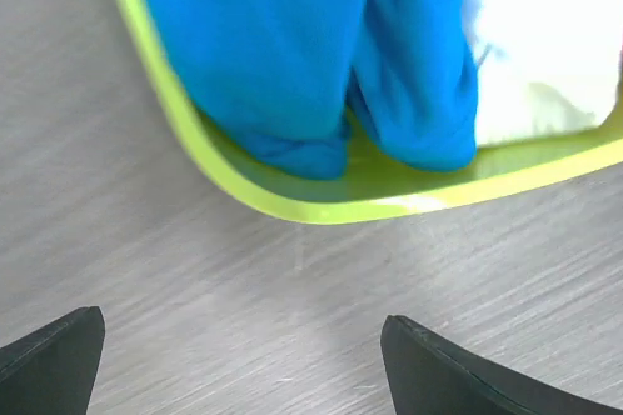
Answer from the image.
the blue cloth at (269, 43) distance (gripper tips):
0.09 metres
the lime-green plastic basket at (378, 189) along-axis offset from fingertips:
0.07 metres
the lime-green plastic basket at (378, 189) left-right relation to gripper:
right
